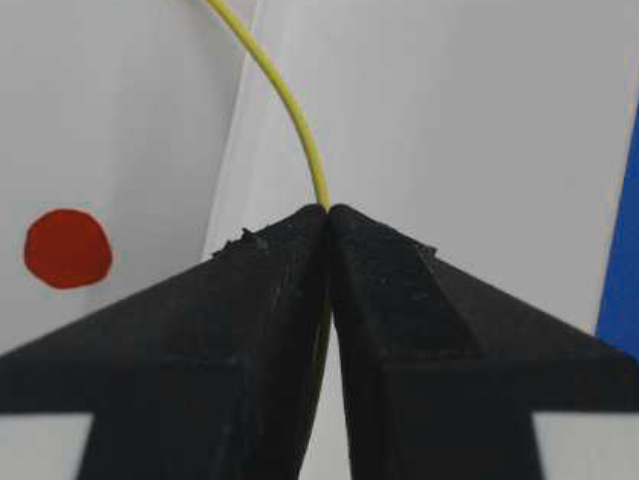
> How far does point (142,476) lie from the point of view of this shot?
I'd estimate 6.5 cm.
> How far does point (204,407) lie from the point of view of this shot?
I'd estimate 7.1 cm.
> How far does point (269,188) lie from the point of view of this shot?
I'd estimate 21.0 cm.
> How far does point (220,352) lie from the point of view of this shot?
I'd estimate 7.9 cm.
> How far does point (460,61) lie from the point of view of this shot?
I'd estimate 21.3 cm.
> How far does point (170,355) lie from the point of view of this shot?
I'd estimate 7.8 cm.
